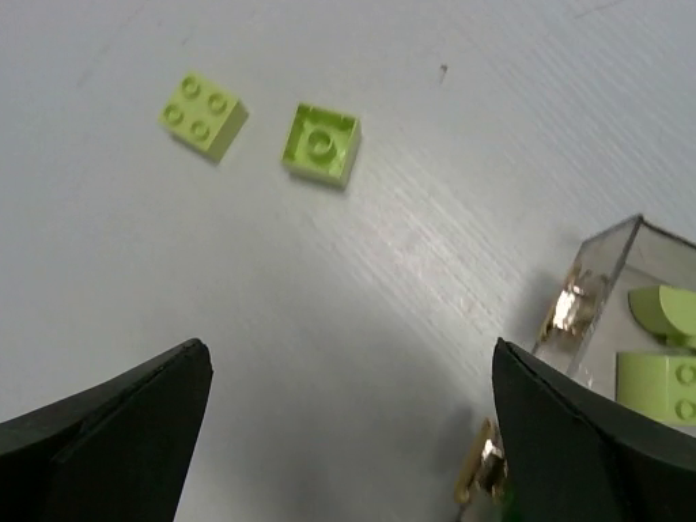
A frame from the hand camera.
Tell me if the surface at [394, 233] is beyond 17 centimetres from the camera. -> yes
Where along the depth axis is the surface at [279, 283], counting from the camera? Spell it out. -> twenty-eight centimetres
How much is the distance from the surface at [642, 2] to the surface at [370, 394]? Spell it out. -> twenty-five centimetres
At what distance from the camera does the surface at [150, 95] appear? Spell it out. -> thirty centimetres
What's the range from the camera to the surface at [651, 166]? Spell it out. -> twenty-seven centimetres
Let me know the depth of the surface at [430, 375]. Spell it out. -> twenty-seven centimetres
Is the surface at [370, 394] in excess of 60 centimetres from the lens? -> no
